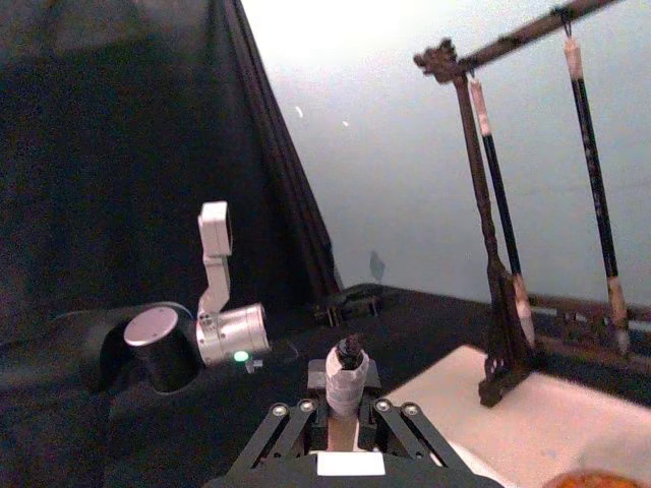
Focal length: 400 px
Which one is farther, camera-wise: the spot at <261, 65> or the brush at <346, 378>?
The spot at <261, 65> lies farther out.

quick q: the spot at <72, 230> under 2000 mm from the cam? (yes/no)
Yes.

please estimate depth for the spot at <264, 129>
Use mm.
It's roughly 1054 mm from the lens.

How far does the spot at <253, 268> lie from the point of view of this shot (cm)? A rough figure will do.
It's 103 cm away.

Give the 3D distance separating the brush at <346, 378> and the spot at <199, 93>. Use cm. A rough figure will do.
Somewhere around 100 cm.

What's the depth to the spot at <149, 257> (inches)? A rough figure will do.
Estimated at 35 in.

